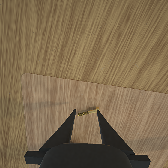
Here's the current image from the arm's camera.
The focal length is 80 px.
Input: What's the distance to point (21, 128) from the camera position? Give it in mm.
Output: 254mm
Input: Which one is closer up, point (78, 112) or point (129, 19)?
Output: point (129, 19)
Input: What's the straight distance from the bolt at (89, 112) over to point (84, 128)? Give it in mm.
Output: 64mm
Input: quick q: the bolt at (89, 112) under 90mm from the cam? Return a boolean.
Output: false
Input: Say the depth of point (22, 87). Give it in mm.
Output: 210mm
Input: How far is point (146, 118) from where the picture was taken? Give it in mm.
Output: 218mm
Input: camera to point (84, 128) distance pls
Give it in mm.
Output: 238mm
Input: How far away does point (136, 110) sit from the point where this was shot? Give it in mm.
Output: 212mm
